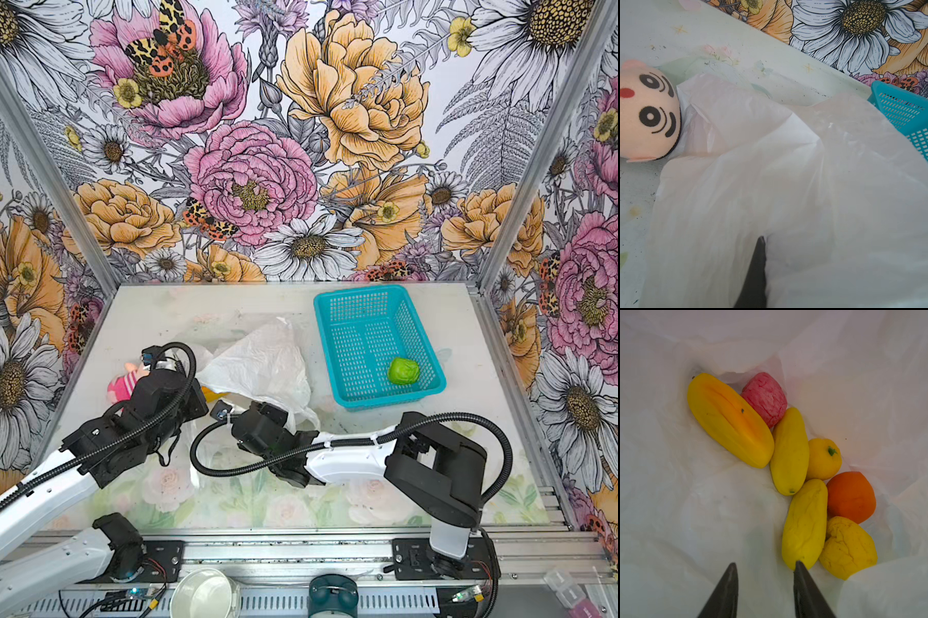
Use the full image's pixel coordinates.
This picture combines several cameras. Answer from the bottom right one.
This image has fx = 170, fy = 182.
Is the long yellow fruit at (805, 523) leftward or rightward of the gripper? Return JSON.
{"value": "right"}
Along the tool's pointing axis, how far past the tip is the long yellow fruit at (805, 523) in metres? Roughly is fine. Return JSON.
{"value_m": 0.09}
